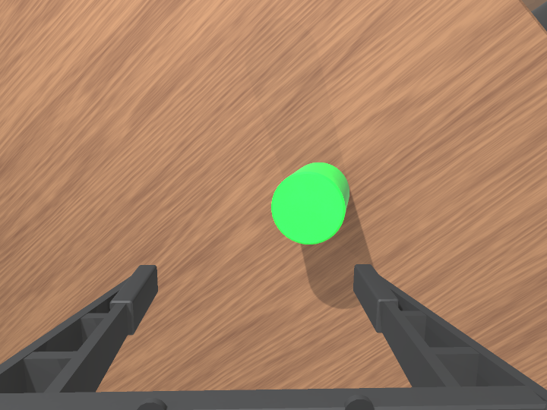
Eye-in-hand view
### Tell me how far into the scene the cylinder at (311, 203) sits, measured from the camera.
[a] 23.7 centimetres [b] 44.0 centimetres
[a] 23.7 centimetres

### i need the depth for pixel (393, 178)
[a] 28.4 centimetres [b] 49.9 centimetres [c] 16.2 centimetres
[a] 28.4 centimetres

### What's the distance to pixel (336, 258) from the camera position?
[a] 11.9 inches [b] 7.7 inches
[a] 11.9 inches

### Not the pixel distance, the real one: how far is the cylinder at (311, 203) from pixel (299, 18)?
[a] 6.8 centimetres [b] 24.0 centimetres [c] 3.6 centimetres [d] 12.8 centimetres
[d] 12.8 centimetres

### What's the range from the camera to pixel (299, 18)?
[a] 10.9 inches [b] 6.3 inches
[a] 10.9 inches

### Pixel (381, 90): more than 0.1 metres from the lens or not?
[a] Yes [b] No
[a] Yes

